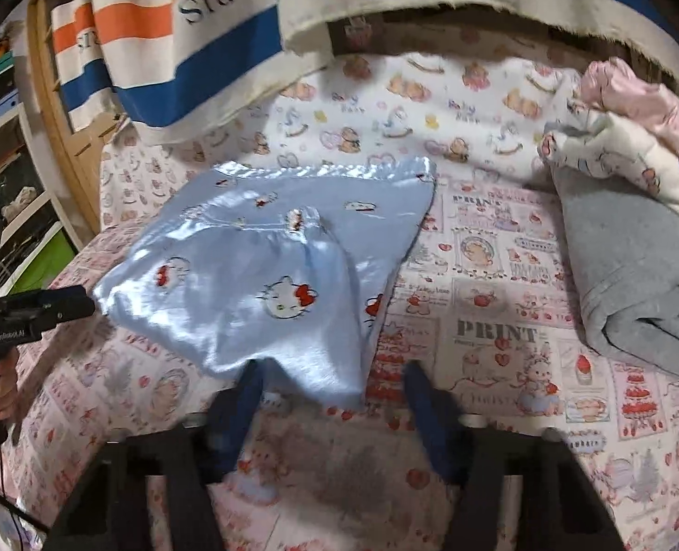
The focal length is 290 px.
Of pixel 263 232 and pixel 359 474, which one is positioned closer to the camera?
pixel 359 474

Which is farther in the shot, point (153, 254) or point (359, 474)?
point (153, 254)

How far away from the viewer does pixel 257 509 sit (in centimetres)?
9.1

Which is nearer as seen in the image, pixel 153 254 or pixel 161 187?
pixel 153 254

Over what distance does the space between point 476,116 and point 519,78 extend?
7.4 centimetres

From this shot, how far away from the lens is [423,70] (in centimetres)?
23.8

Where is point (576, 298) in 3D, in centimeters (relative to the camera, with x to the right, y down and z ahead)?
(17.0, 1.4, 15.1)

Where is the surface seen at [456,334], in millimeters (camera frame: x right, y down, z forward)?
(67, 33, 150)

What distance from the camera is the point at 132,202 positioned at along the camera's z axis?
537 millimetres

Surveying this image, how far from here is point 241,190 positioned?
32.1cm

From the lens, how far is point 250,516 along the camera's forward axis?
0.089 metres

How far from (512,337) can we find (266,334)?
0.138m

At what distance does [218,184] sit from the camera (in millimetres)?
339

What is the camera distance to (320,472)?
0.344 ft

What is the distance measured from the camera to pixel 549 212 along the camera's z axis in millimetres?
234

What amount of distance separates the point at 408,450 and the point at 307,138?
0.353 m

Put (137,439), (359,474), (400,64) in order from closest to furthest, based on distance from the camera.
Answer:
(137,439) < (359,474) < (400,64)

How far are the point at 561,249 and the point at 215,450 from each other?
0.882 ft

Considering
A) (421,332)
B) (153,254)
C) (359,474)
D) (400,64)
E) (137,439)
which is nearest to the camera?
(137,439)

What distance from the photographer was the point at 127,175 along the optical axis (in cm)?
48.1

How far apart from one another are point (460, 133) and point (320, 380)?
11.55 inches

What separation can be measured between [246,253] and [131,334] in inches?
4.81

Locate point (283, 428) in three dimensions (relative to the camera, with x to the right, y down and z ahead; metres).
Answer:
(-0.027, 0.074, 0.123)
